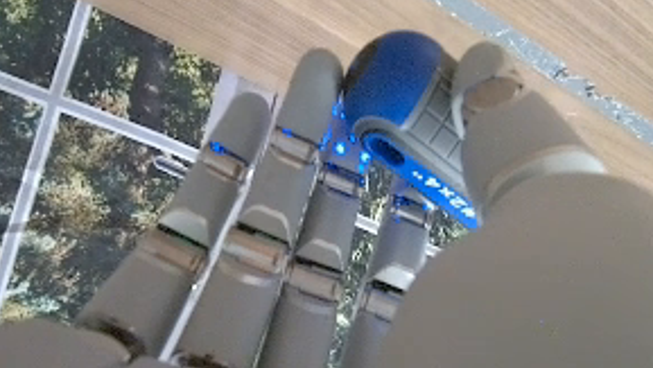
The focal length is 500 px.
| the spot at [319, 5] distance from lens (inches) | 13.0 |
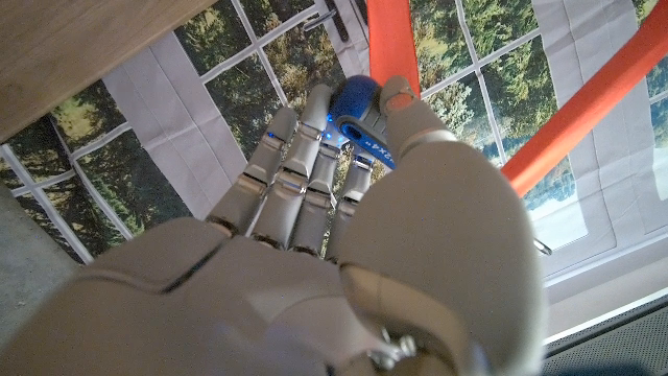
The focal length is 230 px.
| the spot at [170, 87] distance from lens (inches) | 16.2 |
